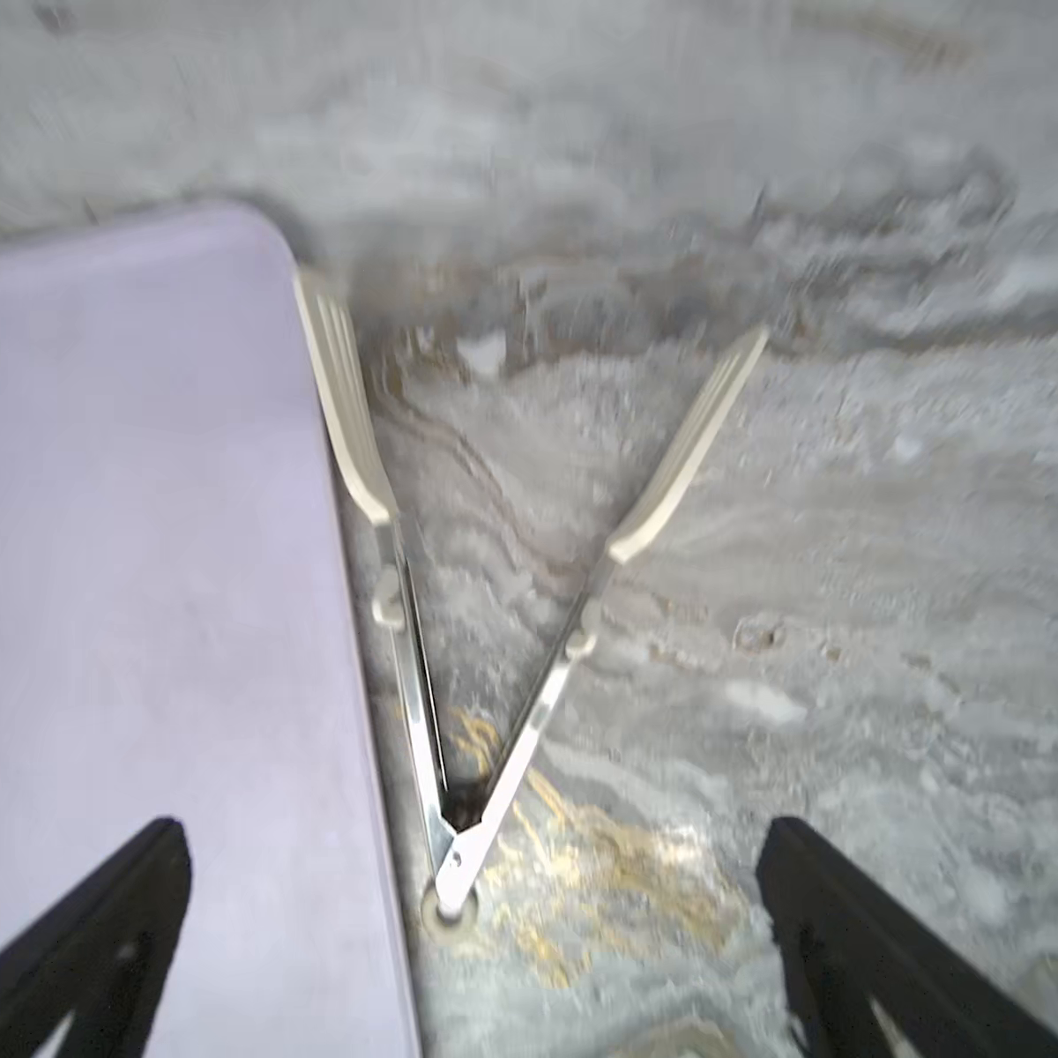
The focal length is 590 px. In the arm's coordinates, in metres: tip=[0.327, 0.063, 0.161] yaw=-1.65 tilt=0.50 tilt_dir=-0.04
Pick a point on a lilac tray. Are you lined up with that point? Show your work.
Lilac tray: at (47, 633)
Where the gripper would land: (505, 661)
Error right in the picture ~ -0.199 m
Error up in the picture ~ 0.008 m
Picture right, in the arm's axes = (cos(yaw), sin(yaw)) = (cos(-1.65), sin(-1.65)) = (-0.079, -0.997)
Picture up, in the arm's axes = (-sin(yaw), cos(yaw)) = (0.997, -0.079)
Move = error right * picture right + error up * picture up = -0.199 * (-0.079, -0.997) + 0.008 * (0.997, -0.079) = (0.024, 0.198) m
New position = tip + move = (0.327, 0.063) + (0.024, 0.198) = (0.351, 0.261) m
Distance to move = sqrt(0.024**2 + 0.198**2) = 0.199 m
Lined up (within 0.02 m)? 0.199 >= 0.02, so no
